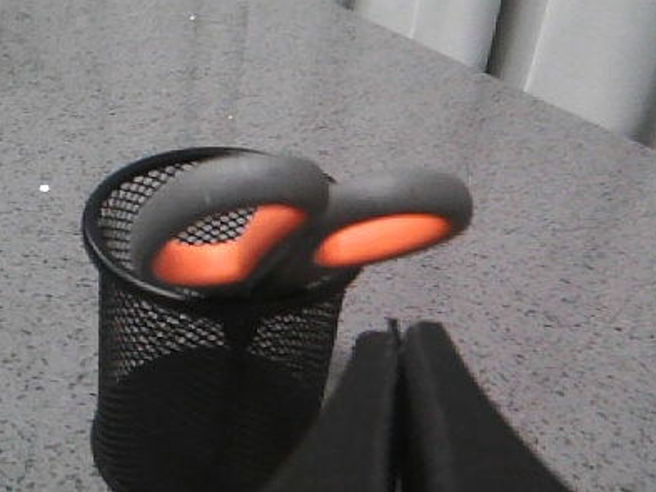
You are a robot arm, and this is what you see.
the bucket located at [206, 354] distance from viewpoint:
24.9 centimetres.
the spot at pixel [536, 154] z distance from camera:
55.0 centimetres.
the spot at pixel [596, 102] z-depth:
60.5 centimetres.
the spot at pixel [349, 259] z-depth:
21.3 centimetres.
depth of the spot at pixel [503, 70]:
67.2 centimetres.
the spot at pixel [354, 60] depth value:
63.3 centimetres.
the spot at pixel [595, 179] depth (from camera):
53.1 centimetres.
